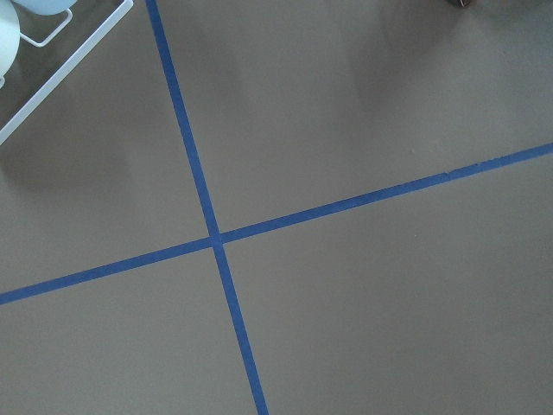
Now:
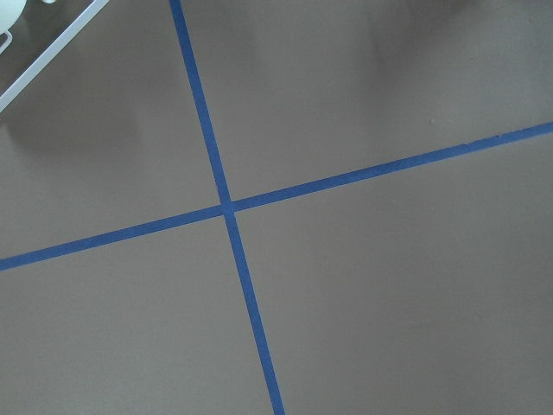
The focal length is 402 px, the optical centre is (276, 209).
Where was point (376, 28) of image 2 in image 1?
[356, 64]
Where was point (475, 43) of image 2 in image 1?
[452, 75]
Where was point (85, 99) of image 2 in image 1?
[76, 137]
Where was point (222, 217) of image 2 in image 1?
[211, 249]
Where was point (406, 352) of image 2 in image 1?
[394, 377]
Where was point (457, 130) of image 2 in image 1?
[437, 160]
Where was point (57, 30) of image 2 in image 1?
[48, 72]
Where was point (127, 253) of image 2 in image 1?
[118, 286]
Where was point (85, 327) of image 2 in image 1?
[78, 359]
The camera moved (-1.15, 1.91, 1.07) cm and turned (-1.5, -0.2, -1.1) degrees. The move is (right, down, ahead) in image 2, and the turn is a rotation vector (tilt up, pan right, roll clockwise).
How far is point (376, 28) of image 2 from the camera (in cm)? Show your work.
In image 1: (356, 64)
Lens distortion: small
With the camera's turn undone = (356, 64) rotated by (1.5, 0.2, 1.1) degrees = (361, 53)
Shift in y = 53 - 28 = 25 px
Pixels from centre = 53 - 209 = -156 px
Depth = (focal length * move down - pixels from centre * move ahead) / shift = (402 * 1.91 - (-156) * 1.07) / 25 = (767.82 - (-166.92)) / 25 = 934.74 / 25 = 37.4 cm
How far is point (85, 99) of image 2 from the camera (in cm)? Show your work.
In image 1: (76, 137)
Lens distortion: small
With the camera's turn undone = (76, 137) rotated by (1.5, 0.2, 1.1) degrees = (78, 122)
Shift in y = 122 - 99 = 23 px
Pixels from centre = 122 - 209 = -87 px
Depth = (focal length * move down - pixels from centre * move ahead) / shift = (402 * 1.91 - (-87) * 1.07) / 23 = (767.82 - (-93.09)) / 23 = 860.91 / 23 = 37.4 cm
